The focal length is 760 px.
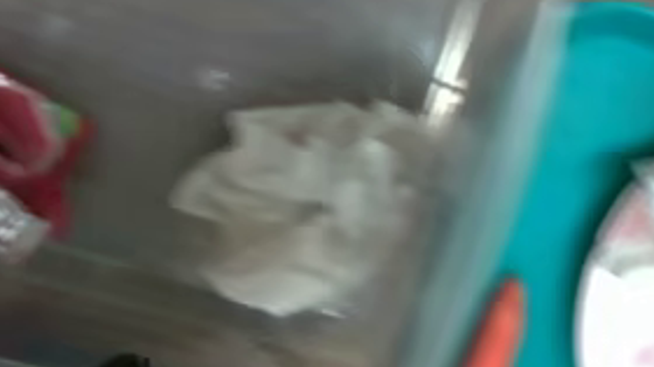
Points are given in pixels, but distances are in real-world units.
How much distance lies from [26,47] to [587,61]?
219mm

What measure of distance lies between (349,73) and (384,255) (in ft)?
0.24

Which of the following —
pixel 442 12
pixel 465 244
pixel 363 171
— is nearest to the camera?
pixel 465 244

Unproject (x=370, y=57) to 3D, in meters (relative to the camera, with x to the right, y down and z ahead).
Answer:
(0.018, -0.051, 0.304)

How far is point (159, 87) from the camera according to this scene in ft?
1.01

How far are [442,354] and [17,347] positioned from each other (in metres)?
0.18

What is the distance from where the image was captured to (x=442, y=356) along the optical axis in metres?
0.22

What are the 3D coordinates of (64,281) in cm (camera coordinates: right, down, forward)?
(-9.8, 3.7, 32.0)

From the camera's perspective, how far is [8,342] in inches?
12.75

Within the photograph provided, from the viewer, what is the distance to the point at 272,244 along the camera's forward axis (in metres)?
0.29

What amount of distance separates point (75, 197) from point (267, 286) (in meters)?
0.09

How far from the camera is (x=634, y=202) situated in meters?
0.28

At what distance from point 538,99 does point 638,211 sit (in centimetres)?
10.9

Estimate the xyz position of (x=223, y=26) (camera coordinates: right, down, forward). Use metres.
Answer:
(-0.039, -0.061, 0.304)

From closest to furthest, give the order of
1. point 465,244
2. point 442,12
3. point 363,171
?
1. point 465,244
2. point 363,171
3. point 442,12

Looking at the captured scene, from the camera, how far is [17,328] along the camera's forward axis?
12.72 inches

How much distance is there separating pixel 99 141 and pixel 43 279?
0.188ft

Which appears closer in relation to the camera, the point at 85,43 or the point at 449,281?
the point at 449,281

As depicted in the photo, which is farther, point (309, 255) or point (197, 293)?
point (197, 293)

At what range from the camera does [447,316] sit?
0.22 metres

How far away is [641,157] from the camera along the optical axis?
1.015 feet

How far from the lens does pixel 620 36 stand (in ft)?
0.98
